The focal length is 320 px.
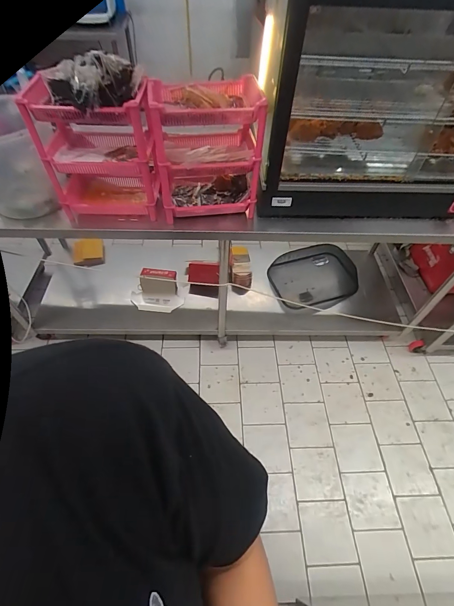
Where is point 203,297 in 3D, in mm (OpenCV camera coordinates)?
(-125, -31, 1702)

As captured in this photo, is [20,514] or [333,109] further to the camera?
[333,109]

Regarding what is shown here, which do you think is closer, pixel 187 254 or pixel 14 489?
pixel 14 489

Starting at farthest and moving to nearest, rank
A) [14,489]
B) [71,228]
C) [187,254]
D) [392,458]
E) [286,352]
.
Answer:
[187,254], [286,352], [392,458], [71,228], [14,489]

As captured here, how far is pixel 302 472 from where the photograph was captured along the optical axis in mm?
1338

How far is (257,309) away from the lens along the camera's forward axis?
1658 millimetres

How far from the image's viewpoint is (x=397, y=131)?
3.283 feet

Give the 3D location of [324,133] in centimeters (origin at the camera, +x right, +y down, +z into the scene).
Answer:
(31.1, -54.4, 101.4)

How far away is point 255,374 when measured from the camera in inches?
63.07

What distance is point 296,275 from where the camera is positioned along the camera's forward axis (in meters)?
1.759

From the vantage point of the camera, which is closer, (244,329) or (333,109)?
(333,109)

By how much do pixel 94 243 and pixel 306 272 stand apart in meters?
1.236

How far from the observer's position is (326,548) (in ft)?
3.917

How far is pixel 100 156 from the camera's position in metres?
0.984

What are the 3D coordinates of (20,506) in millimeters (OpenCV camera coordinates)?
(-102, 100, 156)

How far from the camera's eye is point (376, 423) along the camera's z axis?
1.464 metres

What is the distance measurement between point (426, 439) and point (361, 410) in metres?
0.290

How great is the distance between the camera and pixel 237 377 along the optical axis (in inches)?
62.72

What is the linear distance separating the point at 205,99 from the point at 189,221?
0.345 metres

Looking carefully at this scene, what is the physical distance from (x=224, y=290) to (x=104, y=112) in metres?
0.990

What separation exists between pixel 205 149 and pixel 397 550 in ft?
5.152

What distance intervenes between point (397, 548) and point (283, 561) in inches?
17.36

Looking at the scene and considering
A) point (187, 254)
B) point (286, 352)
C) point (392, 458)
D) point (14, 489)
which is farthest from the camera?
point (187, 254)
